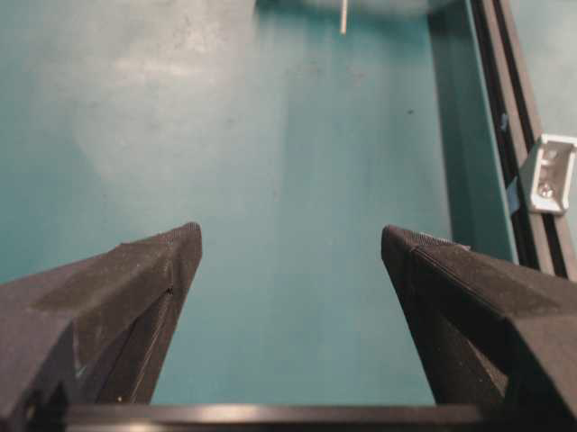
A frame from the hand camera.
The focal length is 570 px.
i need the depth for point [243, 84]
A) 38.6cm
B) 27.2cm
Answer: A
i need the depth for point [462, 85]
A) 20.5cm
B) 78.4cm
C) 40.1cm
Answer: C
i need the depth for point [164, 49]
A) 85.4cm
B) 40.3cm
C) 124.4cm
D) 58.7cm
Answer: B
i need the depth for point [28, 19]
A) 41.5cm
B) 13.6cm
C) 23.8cm
Answer: A
i need the depth for point [117, 209]
A) 31.5cm
B) 50.8cm
Answer: A
i need the depth for point [164, 388]
A) 25.7cm
B) 52.8cm
C) 108.5cm
Answer: A
